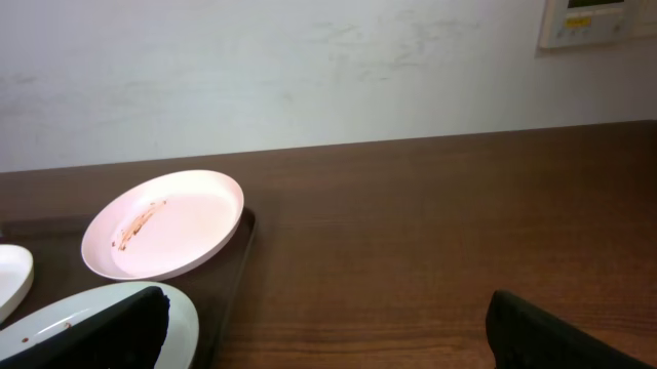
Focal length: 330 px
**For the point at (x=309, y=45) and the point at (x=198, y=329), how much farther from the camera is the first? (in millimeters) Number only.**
272

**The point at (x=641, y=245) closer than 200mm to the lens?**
no

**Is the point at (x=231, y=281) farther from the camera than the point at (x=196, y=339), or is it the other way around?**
point at (x=231, y=281)

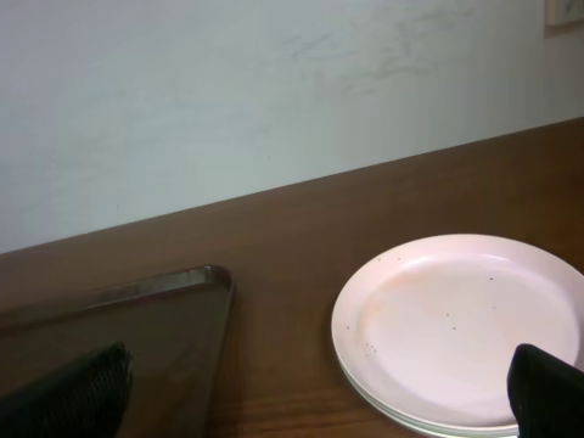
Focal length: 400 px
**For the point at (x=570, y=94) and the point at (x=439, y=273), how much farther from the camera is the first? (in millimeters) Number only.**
208

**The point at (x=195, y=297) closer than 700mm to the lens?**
yes

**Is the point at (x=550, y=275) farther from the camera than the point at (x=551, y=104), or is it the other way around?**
point at (x=551, y=104)

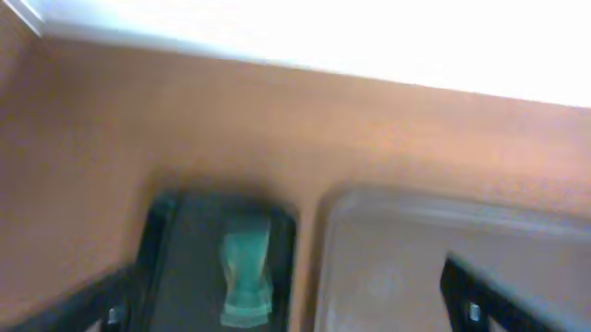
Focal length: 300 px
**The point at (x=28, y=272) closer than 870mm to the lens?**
yes

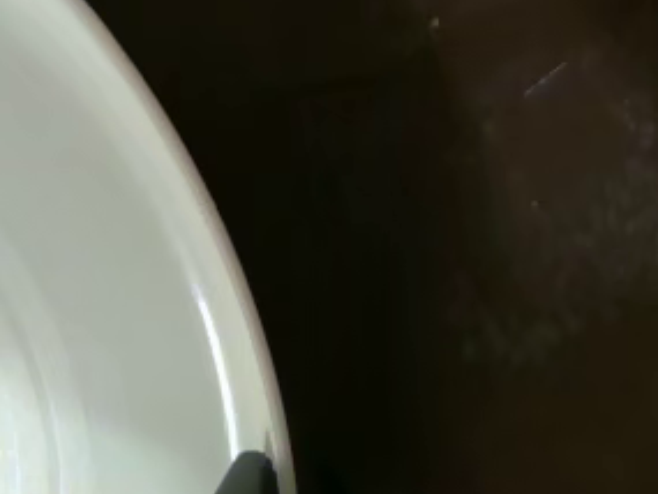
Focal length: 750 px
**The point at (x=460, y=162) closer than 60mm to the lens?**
no

